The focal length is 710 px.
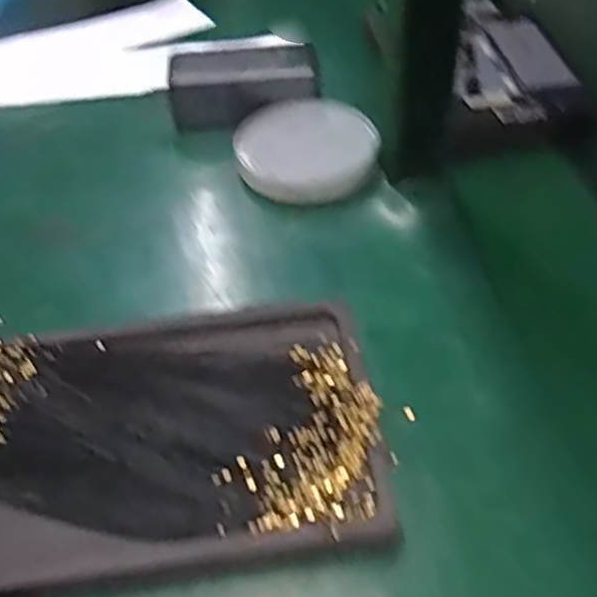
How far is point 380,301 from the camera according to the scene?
1.553ft

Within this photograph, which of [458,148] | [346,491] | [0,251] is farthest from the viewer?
[458,148]

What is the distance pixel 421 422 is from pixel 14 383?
232 mm

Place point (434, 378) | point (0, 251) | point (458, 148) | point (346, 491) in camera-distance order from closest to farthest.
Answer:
point (346, 491) → point (434, 378) → point (0, 251) → point (458, 148)

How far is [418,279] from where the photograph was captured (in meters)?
0.49

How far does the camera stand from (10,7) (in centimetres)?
69.6

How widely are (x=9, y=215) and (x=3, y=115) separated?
153mm

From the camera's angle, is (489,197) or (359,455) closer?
(359,455)

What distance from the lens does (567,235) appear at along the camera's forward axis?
1.689ft

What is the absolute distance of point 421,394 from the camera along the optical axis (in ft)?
1.37

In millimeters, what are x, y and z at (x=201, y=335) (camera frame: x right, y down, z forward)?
(-60, 22, 440)

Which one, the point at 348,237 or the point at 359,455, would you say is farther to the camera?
the point at 348,237

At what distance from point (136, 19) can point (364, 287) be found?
1.341 ft

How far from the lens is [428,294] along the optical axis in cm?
47.7

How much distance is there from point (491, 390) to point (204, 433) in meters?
0.17

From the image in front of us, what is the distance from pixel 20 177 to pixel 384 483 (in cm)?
37.5

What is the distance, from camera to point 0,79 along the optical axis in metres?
0.74

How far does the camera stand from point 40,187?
0.55 m

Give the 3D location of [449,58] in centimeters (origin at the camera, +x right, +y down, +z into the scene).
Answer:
(10.1, -15.9, 46.5)

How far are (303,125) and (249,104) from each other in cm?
5.2

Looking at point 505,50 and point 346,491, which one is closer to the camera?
point 346,491

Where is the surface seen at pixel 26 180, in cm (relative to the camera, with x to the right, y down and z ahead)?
(-21.2, -9.2, 55.4)

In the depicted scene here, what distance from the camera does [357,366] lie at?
0.41 meters
